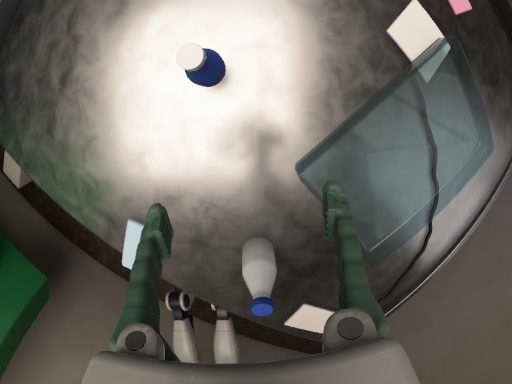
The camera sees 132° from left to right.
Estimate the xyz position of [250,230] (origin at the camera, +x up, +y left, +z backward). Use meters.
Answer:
(-0.067, 0.010, -0.381)

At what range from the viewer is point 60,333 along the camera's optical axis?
30.82 inches

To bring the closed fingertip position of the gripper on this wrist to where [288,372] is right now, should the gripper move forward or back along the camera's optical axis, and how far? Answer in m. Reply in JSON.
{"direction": "back", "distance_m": 0.134}

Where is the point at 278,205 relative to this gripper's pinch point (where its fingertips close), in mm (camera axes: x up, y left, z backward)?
(-8, -46, -188)

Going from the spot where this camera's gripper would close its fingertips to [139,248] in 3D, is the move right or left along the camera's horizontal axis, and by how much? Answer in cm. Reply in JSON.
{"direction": "left", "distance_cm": 6.2}

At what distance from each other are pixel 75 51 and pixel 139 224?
1.112 feet

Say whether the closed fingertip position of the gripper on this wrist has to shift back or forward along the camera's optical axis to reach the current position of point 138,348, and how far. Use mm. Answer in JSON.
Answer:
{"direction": "back", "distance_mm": 119}

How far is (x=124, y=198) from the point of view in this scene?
34.8cm

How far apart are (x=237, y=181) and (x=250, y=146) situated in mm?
59

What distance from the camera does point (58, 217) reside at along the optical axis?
124.8cm

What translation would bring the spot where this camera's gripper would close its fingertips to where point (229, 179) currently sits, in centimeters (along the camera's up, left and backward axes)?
(3.4, 3.2, -16.6)

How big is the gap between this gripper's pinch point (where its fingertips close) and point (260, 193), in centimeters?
17.9

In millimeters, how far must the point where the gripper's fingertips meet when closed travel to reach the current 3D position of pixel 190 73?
162

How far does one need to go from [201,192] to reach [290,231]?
168 mm

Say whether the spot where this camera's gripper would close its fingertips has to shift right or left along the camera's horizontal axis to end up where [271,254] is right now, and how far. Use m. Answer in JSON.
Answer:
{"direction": "right", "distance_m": 0.035}

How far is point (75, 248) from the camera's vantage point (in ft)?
4.363

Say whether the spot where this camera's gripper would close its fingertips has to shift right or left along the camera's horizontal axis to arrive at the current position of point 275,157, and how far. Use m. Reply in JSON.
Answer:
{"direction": "right", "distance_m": 0.039}

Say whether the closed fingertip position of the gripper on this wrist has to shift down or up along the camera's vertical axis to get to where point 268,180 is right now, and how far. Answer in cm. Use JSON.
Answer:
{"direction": "up", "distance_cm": 3.2}

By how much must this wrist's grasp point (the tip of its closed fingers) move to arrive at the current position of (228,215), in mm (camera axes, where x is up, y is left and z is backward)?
(-25, 37, -192)

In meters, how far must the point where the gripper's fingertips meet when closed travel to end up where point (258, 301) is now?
0.160
